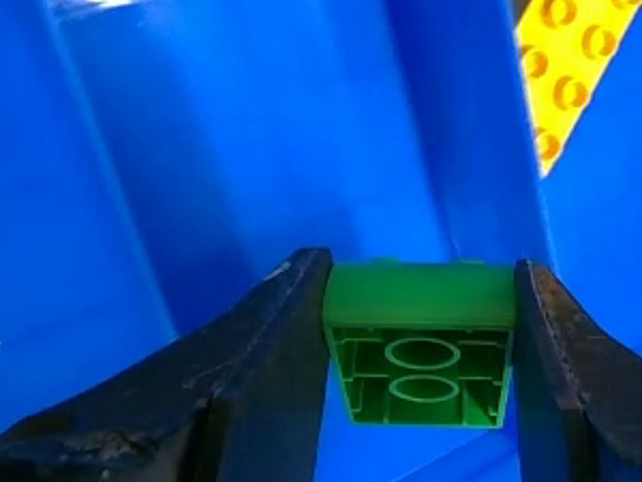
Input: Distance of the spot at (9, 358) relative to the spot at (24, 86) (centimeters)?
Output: 6.4cm
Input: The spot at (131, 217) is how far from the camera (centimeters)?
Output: 20.6cm
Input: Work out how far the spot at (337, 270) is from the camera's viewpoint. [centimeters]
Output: 14.4cm
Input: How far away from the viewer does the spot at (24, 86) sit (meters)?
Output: 0.193m
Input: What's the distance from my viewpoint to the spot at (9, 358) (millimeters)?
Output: 211mm
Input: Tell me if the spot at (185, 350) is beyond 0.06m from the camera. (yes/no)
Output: yes
